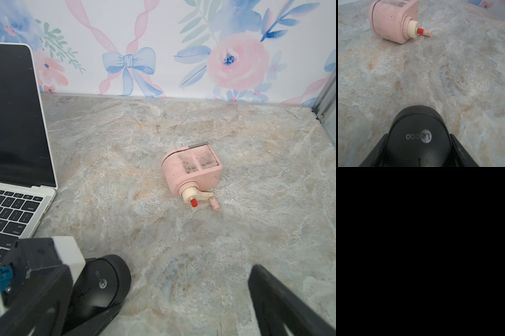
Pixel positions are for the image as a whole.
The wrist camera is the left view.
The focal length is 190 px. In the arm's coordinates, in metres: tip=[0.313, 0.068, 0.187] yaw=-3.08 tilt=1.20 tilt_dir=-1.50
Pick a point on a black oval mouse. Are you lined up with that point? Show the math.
Black oval mouse: at (106, 278)
Going straight down, the gripper lands at: (167, 320)
Error right in the picture ≈ -0.071 m
Error up in the picture ≈ 0.034 m
Picture right, in the arm's axes = (cos(yaw), sin(yaw)) = (cos(-3.08), sin(-3.08)) = (-0.998, -0.062)
Picture up, in the arm's axes = (-sin(yaw), cos(yaw)) = (0.062, -0.998)
Move = error right × picture right + error up × picture up = -0.071 × (-0.998, -0.062) + 0.034 × (0.062, -0.998) = (0.073, -0.030) m
Goal = tip + move = (0.313, 0.068) + (0.073, -0.030) = (0.386, 0.038) m
Distance to move = √(0.073² + (-0.030)²) = 0.079 m
Lined up (within 0.02 m)? 0.079 ≥ 0.02, so no
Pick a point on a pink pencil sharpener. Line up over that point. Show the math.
Pink pencil sharpener: at (191, 171)
Going straight down, the gripper lands at: (167, 320)
Error right in the picture ≈ 0.041 m
Error up in the picture ≈ 0.170 m
Picture right, in the arm's axes = (cos(yaw), sin(yaw)) = (cos(-3.08), sin(-3.08)) = (-0.998, -0.062)
Picture up, in the arm's axes = (-sin(yaw), cos(yaw)) = (0.062, -0.998)
Move = error right × picture right + error up × picture up = 0.041 × (-0.998, -0.062) + 0.170 × (0.062, -0.998) = (-0.030, -0.172) m
Goal = tip + move = (0.313, 0.068) + (-0.030, -0.172) = (0.283, -0.104) m
Distance to move = √((-0.030)² + (-0.172)²) = 0.175 m
Lined up to begin with (within 0.02 m)? 0.175 ≥ 0.02, so no
